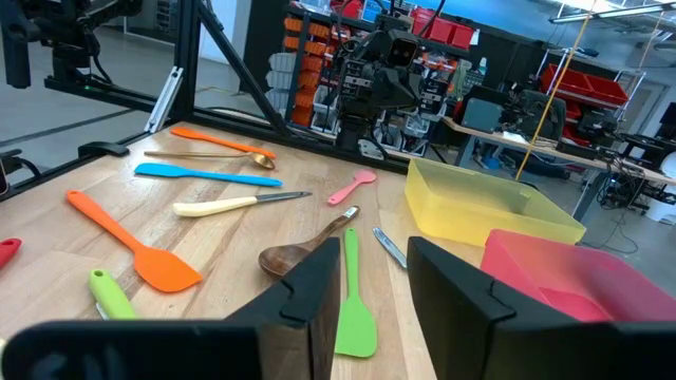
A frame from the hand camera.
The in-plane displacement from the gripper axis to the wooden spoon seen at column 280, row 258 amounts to 3 inches to the left and 5 inches down.
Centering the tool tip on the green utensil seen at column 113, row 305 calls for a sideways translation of 7 inches to the left.
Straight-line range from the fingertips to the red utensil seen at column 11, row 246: 13 inches.
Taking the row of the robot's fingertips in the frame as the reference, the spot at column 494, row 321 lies below it.
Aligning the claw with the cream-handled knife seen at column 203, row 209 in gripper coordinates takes 7 inches to the left and 4 inches down.
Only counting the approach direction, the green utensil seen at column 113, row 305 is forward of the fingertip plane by 4 inches.
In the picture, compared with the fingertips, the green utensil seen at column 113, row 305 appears lower.
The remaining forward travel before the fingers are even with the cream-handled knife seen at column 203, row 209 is 11 inches.
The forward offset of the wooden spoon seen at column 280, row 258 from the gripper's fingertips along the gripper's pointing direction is 8 inches.
